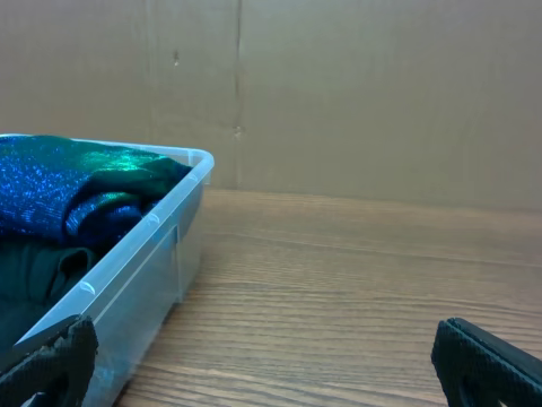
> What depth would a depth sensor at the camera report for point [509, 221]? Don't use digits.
five hundred eighty-two millimetres
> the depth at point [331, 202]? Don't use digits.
six hundred seventeen millimetres
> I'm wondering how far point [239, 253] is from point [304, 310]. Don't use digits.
one hundred twenty-five millimetres
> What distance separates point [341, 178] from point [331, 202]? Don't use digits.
forty-nine millimetres
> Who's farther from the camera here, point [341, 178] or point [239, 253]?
point [341, 178]
